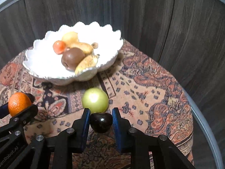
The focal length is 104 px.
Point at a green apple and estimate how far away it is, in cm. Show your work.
Pixel: (95, 100)
Endpoints: (81, 101), (108, 99)
Apparent size = sqrt((108 - 81)**2 + (101 - 99)**2) = 27 px
Real size ~ 4.7 cm
Depth = focal length * real size / apparent size = 104 * 4.7 / 27 = 18.1 cm
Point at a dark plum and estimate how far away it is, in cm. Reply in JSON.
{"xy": [101, 122], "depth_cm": 10.7}
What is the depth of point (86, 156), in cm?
13.8
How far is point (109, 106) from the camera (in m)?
0.198
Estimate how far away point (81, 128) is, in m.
0.079
